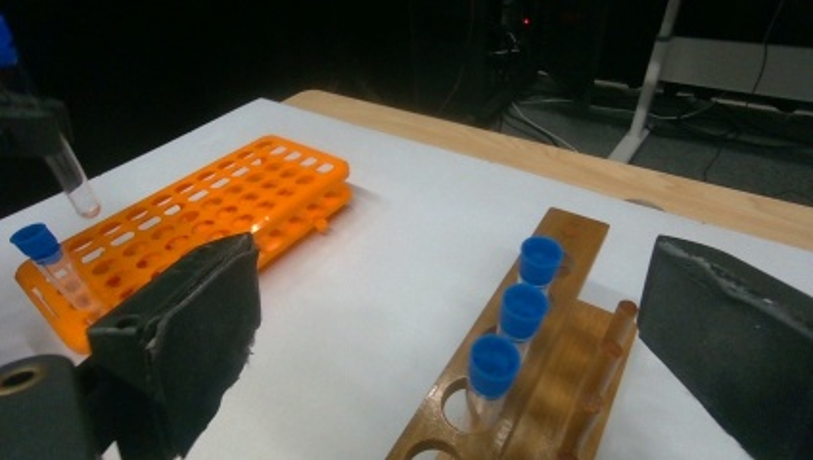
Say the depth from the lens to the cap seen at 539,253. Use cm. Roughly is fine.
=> about 17 centimetres
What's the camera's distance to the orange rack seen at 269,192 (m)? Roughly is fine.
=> about 0.36 metres
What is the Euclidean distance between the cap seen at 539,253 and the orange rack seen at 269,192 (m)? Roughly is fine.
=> about 0.26 metres
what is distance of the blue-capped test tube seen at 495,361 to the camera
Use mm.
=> about 136 millimetres
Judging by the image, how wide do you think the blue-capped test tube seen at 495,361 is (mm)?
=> about 14 millimetres
